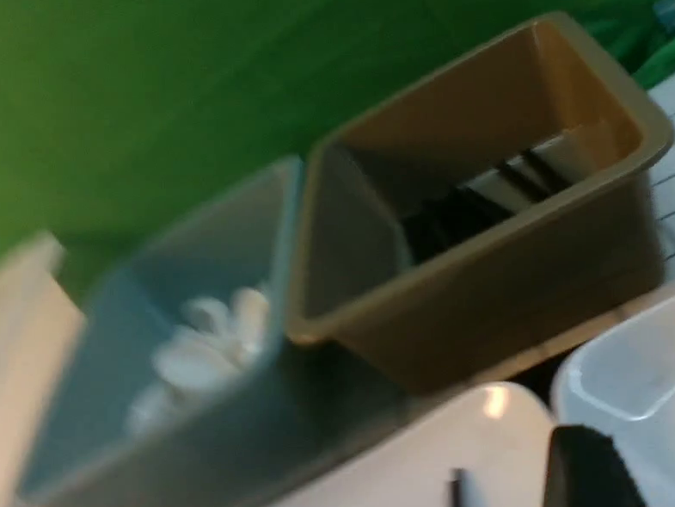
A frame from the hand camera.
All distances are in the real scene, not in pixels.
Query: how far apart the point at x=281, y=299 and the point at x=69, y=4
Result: Roughly 336 mm
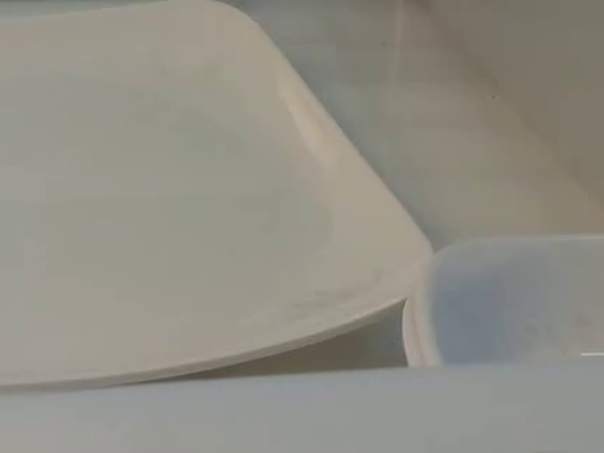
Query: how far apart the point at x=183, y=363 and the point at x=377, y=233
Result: Roughly 96 mm
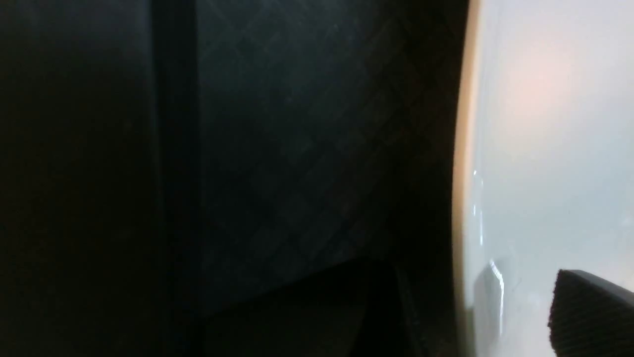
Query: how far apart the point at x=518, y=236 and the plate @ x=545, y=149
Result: Roughly 26 mm
